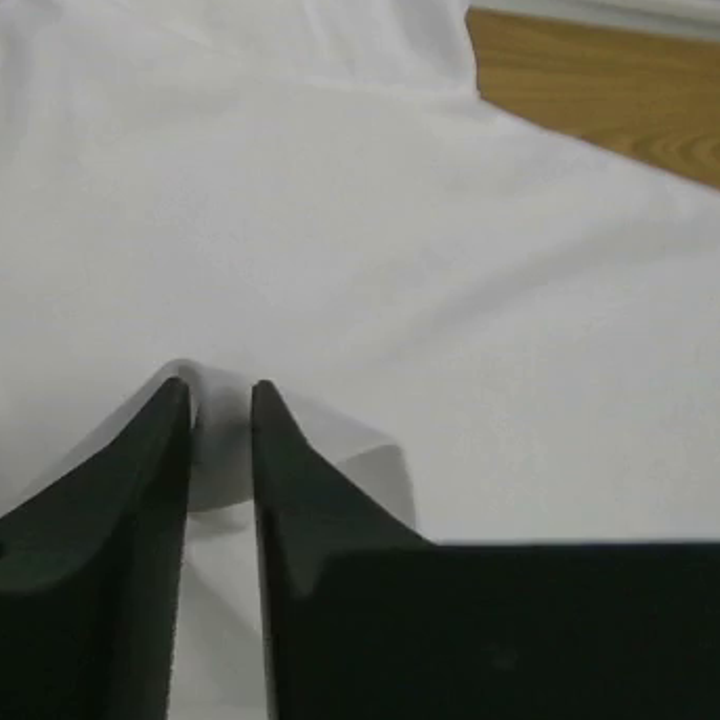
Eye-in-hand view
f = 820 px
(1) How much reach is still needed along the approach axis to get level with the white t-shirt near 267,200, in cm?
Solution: 14.2 cm
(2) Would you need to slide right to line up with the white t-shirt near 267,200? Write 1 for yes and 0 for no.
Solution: 1
